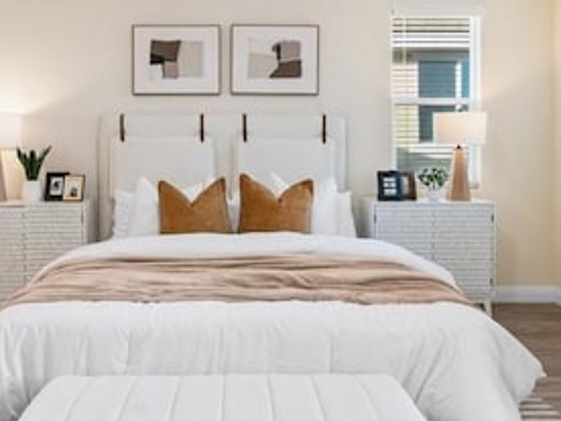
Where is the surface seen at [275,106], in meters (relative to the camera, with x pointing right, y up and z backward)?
(-0.05, 0.81, -4.51)

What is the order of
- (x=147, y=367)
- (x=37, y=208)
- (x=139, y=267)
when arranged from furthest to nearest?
(x=37, y=208) → (x=139, y=267) → (x=147, y=367)

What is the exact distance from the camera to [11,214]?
4036mm

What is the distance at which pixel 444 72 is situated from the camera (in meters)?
4.68

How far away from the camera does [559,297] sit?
4779 millimetres

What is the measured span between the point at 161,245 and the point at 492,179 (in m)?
2.76

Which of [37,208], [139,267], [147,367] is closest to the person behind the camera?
[147,367]

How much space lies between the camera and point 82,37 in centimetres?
433

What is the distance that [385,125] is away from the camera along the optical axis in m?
4.62

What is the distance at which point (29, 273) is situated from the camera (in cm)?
409

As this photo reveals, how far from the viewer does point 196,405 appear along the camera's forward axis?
171 cm

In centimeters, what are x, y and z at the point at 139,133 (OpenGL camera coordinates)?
(-108, 59, -436)

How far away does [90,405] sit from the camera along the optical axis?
66.5 inches

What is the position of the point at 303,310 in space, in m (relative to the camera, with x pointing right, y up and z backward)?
(0.08, -0.36, -2.25)

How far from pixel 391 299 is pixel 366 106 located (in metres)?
2.51

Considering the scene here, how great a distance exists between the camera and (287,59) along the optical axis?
4.46 meters

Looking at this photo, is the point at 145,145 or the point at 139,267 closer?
the point at 139,267

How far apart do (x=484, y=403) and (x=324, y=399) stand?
25.5 inches

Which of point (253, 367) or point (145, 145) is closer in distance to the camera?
point (253, 367)

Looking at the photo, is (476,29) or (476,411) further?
(476,29)

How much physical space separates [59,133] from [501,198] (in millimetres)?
3446

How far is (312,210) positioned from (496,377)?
1886 millimetres

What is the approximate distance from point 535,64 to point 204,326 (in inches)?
146
